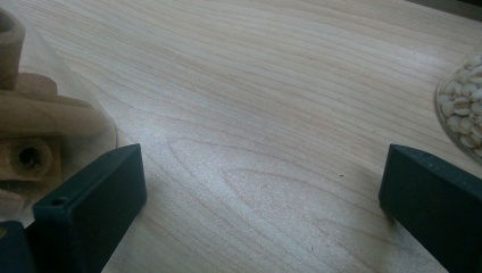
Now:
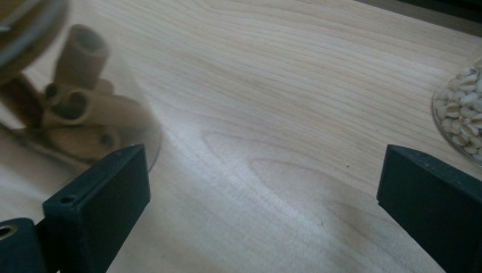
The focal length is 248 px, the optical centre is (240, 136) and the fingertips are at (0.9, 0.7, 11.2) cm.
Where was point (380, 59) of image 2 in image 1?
[375, 48]
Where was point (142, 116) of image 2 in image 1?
[90, 121]
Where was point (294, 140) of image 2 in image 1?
[278, 145]
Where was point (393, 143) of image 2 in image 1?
[395, 143]
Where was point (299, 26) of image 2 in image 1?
[283, 12]
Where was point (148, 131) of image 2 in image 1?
[100, 139]
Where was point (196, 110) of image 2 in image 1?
[161, 112]
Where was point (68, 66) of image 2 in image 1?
out of view
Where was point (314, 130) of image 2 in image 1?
[301, 132]
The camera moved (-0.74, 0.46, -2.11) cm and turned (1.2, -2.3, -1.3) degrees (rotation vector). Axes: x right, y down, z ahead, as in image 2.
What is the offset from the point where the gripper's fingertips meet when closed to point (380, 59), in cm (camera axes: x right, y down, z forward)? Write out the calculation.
Match in image 1: (375, 48)
Lens distortion: small
With the camera's turn undone = (375, 48) rotated by (-1.2, 2.3, 1.3) degrees = (389, 55)
Parallax in x = 389 − 380 = 9 px, too small to triangulate
Depth by eye ≈ 15.2 cm
Right of the camera = (x − centre x) × depth ÷ focal length = (380 − 240) × 15.2 ÷ 248 = 8.6 cm
Down from the camera = (y − centre y) × depth ÷ focal length = (59 − 136) × 15.2 ÷ 248 = -4.7 cm
Offset = (right, down, depth) − fingertips = (8.6, -4.7, 15.2) − (0.9, 0.7, 11.2) = (7.7, -5.4, 4.0) cm
Would closing now pinch that exact spot? no
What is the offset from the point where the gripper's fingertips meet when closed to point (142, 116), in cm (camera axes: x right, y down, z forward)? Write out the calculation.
Match in image 1: (90, 121)
Lens distortion: small
With the camera's turn undone = (90, 121) rotated by (-1.2, 2.3, 1.3) degrees = (104, 123)
Parallax in x = 104 − 142 = -38 px
Pixels from centre = 104 − 240 = -136 px
Depth = (focal length × move right − pixels from centre × move ahead) ÷ parallax = (248 × (-0.74) − (-136) × (-2.11)) ÷ (-38) = (-183.52 − 286.96) ÷ (-38) = -470.48 ÷ (-38) = 12.4 cm
Right of the camera = (x − centre x) × depth ÷ focal length = (142 − 240) × 12.4 ÷ 248 = -4.9 cm
Down from the camera = (y − centre y) × depth ÷ focal length = (116 − 136) × 12.4 ÷ 248 = -1.0 cm
Offset = (right, down, depth) − fingertips = (-4.9, -1.0, 12.4) − (0.9, 0.7, 11.2) = (-5.8, -1.7, 1.2) cm
Would closing now pinch that exact spot? no
